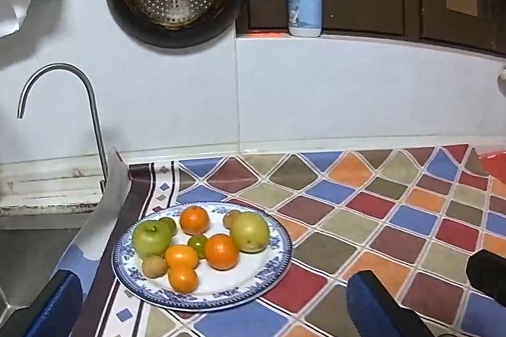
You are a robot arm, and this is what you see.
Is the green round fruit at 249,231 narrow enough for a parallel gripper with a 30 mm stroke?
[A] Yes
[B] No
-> [B] No
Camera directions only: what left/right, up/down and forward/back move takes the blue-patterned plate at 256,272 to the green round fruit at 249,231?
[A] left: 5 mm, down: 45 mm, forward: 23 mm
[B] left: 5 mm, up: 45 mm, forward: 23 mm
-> [B] left: 5 mm, up: 45 mm, forward: 23 mm
